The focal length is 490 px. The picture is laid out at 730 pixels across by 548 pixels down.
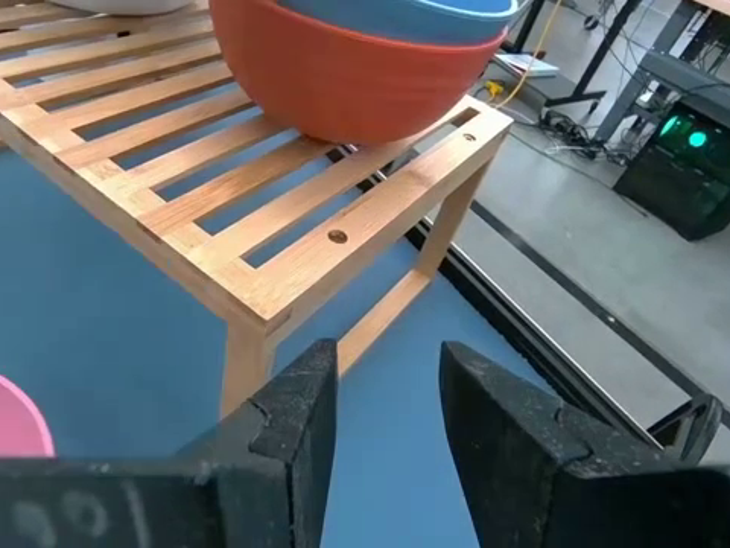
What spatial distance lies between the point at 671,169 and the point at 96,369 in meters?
2.788

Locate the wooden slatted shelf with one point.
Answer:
(201, 198)

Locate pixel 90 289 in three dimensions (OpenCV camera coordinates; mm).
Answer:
(-208, 12, 364)

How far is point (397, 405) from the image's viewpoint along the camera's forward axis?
366 millimetres

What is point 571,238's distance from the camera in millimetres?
2264

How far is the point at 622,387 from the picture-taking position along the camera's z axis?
169.2cm

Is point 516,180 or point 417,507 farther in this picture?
point 516,180

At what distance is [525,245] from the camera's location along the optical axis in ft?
7.022

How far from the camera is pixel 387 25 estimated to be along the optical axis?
0.195 m

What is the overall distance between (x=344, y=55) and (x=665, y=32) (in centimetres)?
308.4

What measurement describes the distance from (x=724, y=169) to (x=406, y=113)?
2.652m

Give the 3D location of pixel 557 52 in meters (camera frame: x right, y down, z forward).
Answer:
(1.381, -1.594, 3.642)

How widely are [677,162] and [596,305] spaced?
3.332 feet

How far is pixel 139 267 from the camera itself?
392 mm

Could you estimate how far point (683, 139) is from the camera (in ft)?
7.930

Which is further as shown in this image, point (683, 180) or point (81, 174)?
point (683, 180)

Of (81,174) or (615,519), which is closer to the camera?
(615,519)

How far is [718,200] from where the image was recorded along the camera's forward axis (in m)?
2.354
